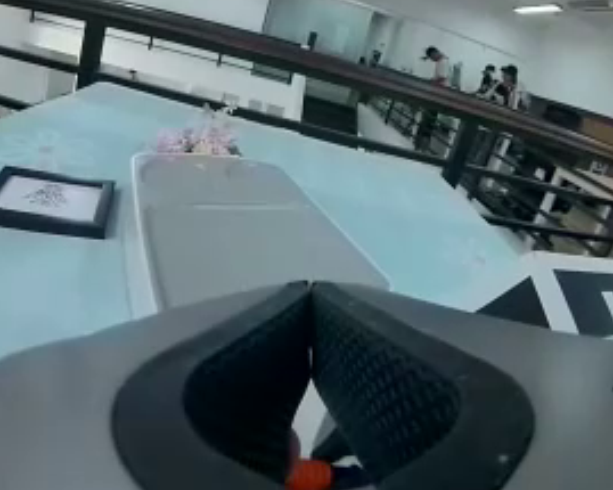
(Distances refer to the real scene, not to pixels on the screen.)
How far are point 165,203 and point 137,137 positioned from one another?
1.249 ft

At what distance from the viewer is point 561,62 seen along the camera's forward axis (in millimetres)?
4912

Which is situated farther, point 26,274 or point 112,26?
point 112,26

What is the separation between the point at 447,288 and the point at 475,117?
0.85 m

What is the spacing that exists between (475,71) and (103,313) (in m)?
6.76

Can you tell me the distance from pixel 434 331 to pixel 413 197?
76.5cm

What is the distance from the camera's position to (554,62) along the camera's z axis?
5041 millimetres

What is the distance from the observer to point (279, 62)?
926mm

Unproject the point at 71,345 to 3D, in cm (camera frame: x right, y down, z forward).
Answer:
(-5.2, 2.6, 7.3)

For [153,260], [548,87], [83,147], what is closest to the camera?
[153,260]

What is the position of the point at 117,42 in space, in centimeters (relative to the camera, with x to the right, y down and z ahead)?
(-314.7, -306.6, 444.8)

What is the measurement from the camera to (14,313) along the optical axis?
25.8 centimetres

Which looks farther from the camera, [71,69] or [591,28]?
[591,28]

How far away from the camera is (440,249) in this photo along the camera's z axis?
61.6 cm

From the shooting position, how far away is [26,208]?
34.0cm

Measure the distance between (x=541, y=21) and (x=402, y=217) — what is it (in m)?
7.42

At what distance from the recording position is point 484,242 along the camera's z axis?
69.5 centimetres

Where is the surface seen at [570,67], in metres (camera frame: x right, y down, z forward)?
(4.949, -2.859, 4.794)

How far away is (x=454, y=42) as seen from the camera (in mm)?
5071

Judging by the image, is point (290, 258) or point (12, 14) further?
point (12, 14)

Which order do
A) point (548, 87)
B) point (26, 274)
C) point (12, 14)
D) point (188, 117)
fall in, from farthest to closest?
point (548, 87), point (12, 14), point (188, 117), point (26, 274)

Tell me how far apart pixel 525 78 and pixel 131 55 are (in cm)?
735.3

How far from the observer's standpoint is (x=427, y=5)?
4.75m
